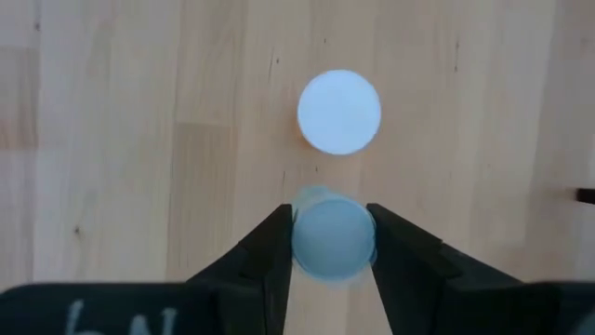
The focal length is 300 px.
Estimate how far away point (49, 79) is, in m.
0.208
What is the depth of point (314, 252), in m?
0.090
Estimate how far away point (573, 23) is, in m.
0.232
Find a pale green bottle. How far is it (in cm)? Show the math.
Location: (332, 244)
Endpoints: (293, 233), (375, 233)
Size in pixels = 375 − 293 = 82 px
Actual size ≈ 2.5 cm
Depth = focal length × actual size ÷ size in pixels = 300 × 2.5 ÷ 82 = 9.1 cm
